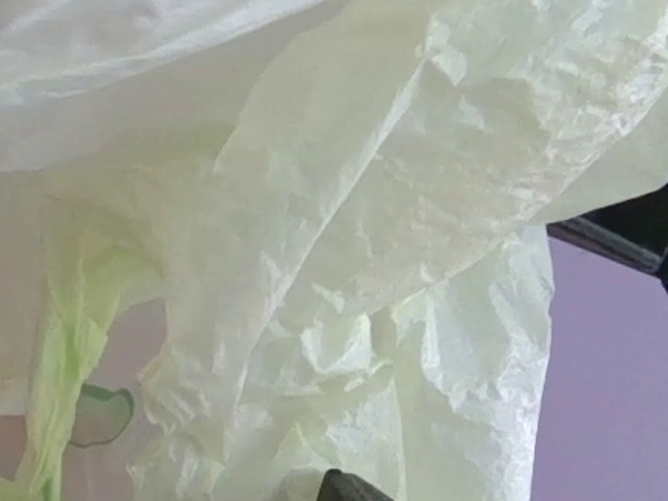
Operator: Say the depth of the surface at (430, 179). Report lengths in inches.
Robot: ~5.9 in
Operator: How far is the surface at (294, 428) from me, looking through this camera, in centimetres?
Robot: ~14.7 cm
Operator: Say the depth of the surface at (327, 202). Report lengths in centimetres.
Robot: ~14.1 cm
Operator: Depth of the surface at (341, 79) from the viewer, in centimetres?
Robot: ~14.5 cm
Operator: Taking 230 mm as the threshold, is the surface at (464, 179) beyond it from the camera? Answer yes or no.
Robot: no
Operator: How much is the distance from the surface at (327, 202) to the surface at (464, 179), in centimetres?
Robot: ~2.3 cm
